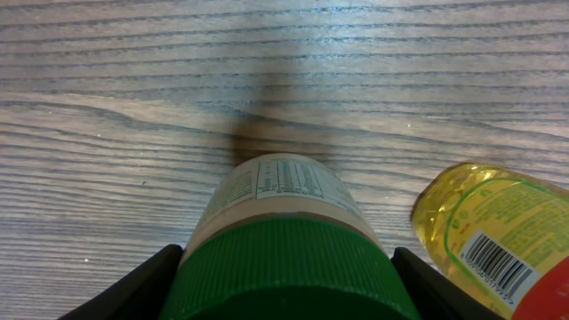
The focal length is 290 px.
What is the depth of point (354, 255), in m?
0.069
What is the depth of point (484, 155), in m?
0.163
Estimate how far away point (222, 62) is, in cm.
14.5
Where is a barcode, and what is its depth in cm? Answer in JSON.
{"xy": [500, 269], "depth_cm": 10.9}
